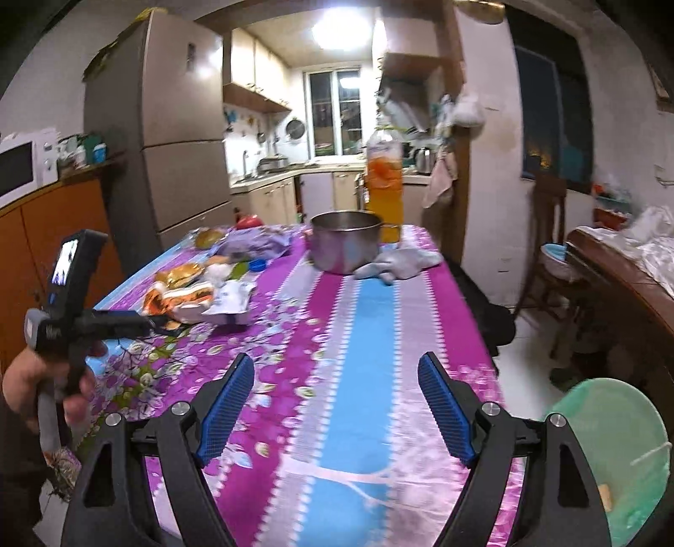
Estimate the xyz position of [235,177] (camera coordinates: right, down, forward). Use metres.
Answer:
(-1.043, -1.137, 2.357)

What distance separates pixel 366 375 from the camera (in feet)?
0.85

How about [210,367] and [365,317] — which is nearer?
[210,367]

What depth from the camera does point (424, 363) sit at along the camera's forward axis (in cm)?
11.1

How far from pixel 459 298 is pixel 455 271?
3.812 feet

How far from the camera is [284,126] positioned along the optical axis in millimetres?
3005

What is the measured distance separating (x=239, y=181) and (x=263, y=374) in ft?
7.88

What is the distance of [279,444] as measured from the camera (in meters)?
0.19

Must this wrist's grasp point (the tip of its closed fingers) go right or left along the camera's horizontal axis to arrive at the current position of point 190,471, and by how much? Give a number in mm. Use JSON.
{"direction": "left", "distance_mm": 40}

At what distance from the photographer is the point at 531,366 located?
105.6 centimetres

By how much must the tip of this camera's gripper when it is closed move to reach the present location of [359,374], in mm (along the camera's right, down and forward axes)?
(23, 56, 134)

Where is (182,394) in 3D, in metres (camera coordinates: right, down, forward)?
(-0.173, 0.121, 0.235)

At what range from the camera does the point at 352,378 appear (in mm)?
260

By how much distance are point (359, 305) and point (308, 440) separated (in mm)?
220

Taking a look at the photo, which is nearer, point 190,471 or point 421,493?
point 190,471

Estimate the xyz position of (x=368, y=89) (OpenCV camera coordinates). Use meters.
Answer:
(0.428, -2.684, 2.731)

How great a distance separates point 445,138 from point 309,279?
133.9 centimetres

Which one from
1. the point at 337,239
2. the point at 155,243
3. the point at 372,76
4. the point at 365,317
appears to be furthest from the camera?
the point at 372,76

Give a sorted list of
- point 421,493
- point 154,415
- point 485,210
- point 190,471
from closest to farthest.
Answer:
point 190,471, point 421,493, point 154,415, point 485,210

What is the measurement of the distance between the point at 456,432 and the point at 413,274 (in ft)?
1.29

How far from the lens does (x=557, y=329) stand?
124.2 cm

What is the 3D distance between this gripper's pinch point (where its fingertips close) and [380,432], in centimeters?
12.1

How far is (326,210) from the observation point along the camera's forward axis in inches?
122.22

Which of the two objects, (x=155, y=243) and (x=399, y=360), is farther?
(x=155, y=243)

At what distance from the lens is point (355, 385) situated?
0.823 ft

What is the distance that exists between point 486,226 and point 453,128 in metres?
0.60

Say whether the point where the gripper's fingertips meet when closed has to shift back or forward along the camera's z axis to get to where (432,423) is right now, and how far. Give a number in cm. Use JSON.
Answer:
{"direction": "forward", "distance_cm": 7.3}
